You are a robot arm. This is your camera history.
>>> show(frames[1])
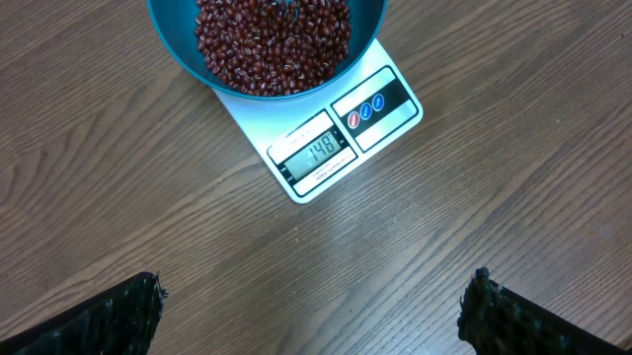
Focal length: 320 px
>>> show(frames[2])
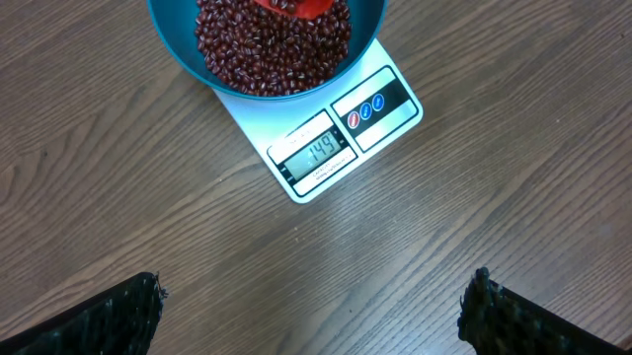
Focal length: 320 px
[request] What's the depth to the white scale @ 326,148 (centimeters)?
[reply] 30.3 cm.
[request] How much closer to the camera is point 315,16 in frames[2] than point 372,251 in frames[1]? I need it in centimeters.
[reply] 4.3 cm.
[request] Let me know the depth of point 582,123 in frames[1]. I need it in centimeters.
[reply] 32.5 cm.
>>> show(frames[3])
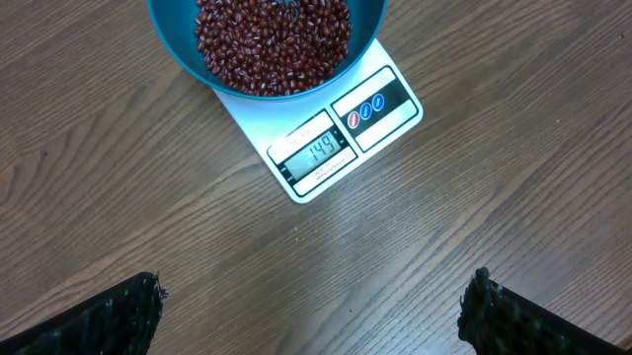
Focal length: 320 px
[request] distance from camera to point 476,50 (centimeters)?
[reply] 32.6 cm.
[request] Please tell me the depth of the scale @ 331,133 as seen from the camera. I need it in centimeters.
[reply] 30.2 cm.
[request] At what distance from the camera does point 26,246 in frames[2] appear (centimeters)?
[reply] 31.1 cm.
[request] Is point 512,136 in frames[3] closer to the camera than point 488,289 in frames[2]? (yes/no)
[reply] No.
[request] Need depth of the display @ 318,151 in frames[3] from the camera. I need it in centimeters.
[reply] 30.3 cm.
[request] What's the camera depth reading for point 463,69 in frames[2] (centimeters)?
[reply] 32.5 cm.
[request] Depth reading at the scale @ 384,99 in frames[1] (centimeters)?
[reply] 30.3 cm.
